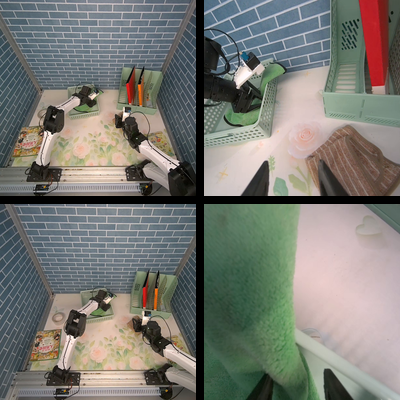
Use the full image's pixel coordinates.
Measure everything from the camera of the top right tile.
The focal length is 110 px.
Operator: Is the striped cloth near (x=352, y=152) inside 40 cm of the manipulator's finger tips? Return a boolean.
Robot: true
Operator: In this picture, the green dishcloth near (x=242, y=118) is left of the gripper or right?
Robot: left
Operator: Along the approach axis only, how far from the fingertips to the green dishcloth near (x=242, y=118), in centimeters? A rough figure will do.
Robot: 26
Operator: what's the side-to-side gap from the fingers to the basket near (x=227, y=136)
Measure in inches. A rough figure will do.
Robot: left: 7
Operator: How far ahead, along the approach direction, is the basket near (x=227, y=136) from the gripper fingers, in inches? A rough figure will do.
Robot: 6
